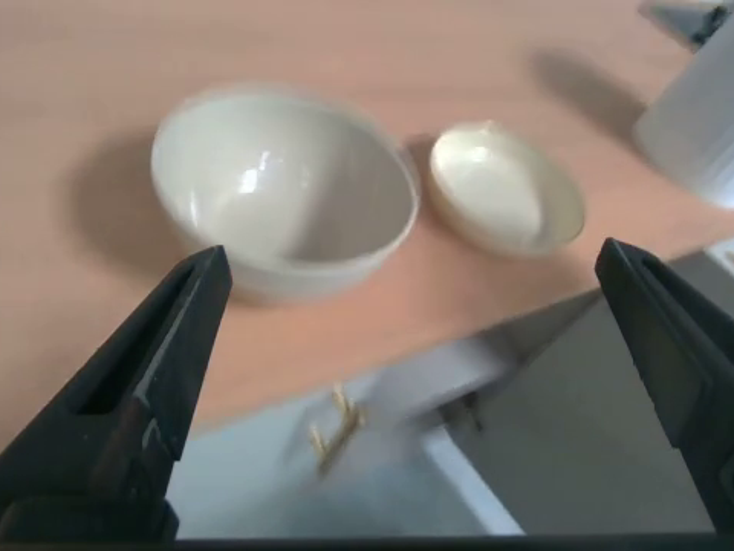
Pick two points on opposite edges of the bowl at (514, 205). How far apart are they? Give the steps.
Physical size ≈ 13.3 cm
Edge pixels: (436, 140), (560, 244)
Apparent size = √((560 - 436)² + (244 - 140)²) = 162 px
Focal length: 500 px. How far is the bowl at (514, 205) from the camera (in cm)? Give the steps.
Distance = focal length × physical size / apparent size = 500 × 13.3 / 162 = 41.0 cm
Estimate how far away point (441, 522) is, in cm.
102.9
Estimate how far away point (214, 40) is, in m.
0.452
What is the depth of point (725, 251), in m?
0.522
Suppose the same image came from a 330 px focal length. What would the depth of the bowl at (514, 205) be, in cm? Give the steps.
Distance = focal length × physical size / apparent size = 330 × 13.3 / 162 = 27.1 cm
